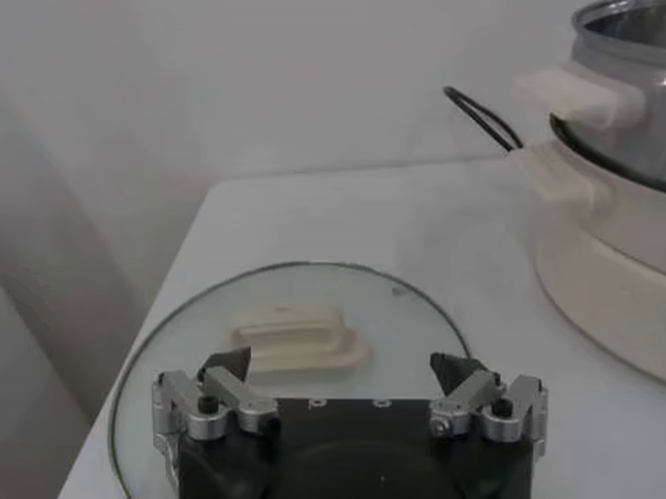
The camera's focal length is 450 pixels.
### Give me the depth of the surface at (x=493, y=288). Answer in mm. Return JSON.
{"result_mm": 432}

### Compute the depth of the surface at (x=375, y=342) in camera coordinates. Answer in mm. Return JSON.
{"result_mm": 380}

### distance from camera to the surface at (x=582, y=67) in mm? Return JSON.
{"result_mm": 309}

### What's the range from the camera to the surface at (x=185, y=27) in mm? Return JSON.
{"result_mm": 532}

